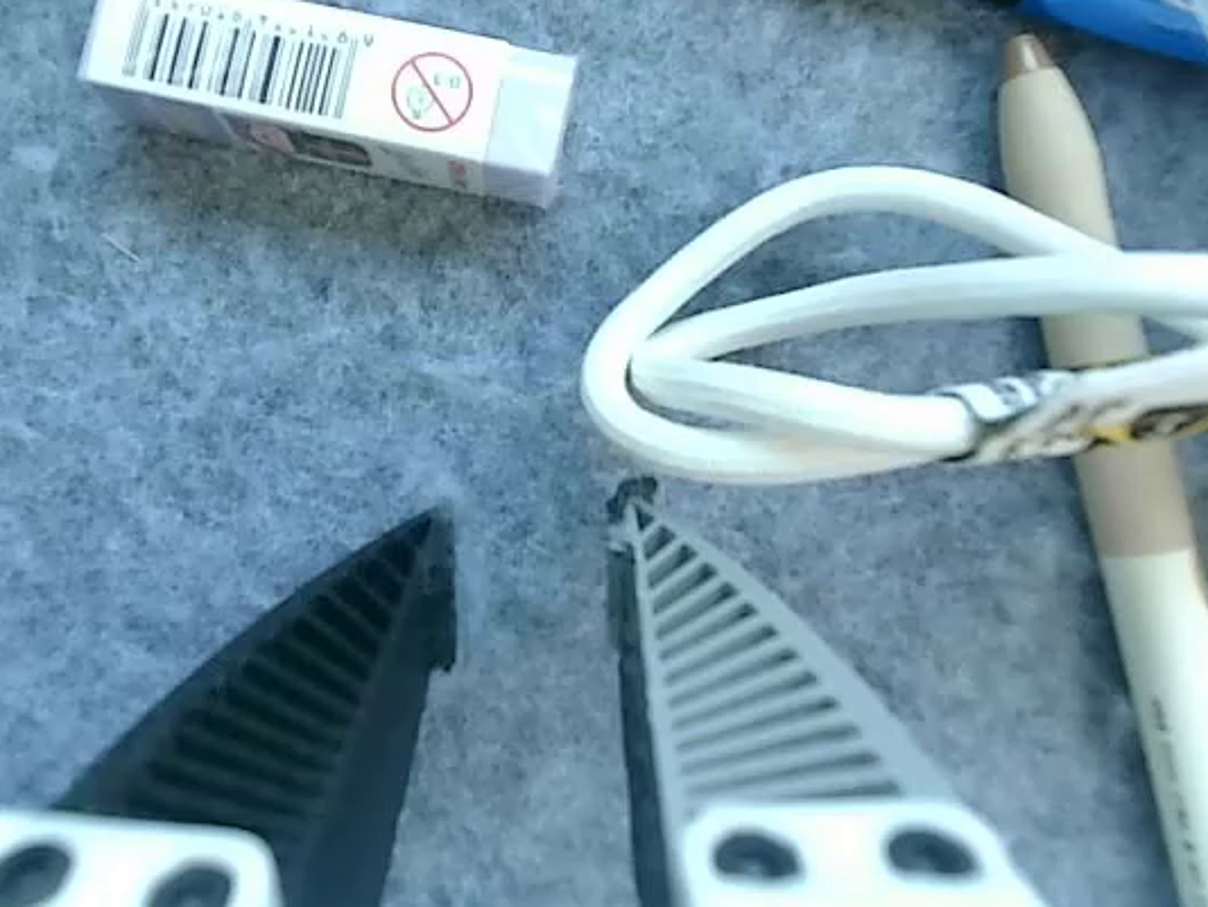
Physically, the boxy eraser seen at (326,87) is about 5.9 cm in length.
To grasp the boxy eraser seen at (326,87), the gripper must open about 1.9 cm.
